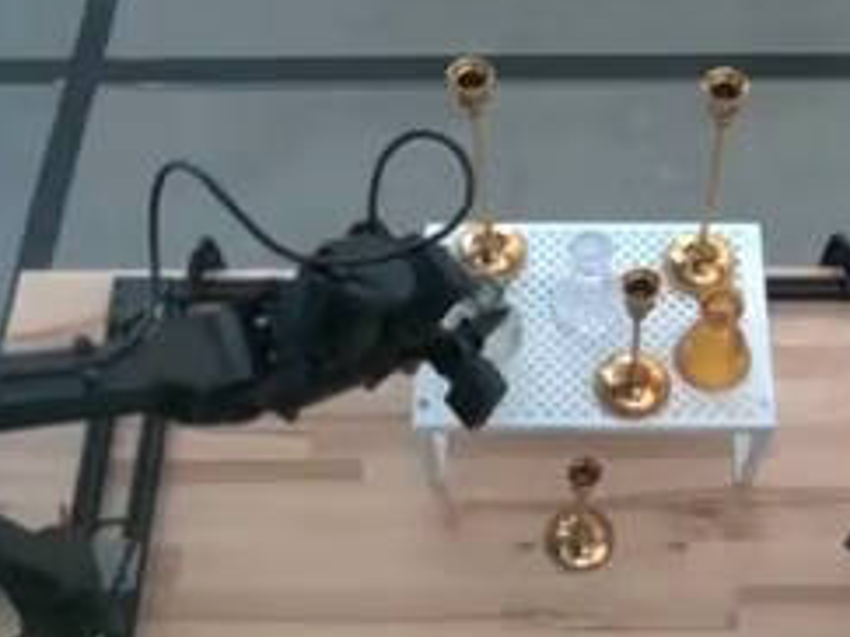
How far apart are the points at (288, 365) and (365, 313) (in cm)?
6.8
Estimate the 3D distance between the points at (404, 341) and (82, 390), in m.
0.23
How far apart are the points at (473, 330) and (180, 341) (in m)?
0.23
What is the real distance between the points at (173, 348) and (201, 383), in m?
0.03
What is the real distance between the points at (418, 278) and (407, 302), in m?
0.02
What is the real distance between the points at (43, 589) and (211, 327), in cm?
29.3
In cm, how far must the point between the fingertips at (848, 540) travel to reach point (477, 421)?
31.4
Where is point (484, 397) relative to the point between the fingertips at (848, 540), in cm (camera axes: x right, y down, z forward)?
-29.0, -11.3, -5.6
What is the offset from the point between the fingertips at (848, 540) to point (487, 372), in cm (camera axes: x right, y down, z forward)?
-28.8, -13.2, -5.2
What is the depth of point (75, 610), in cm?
92.4
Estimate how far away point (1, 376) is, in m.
0.70
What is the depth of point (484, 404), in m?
0.85
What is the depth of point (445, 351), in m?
0.88
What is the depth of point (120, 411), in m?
0.74
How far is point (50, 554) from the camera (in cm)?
90.5
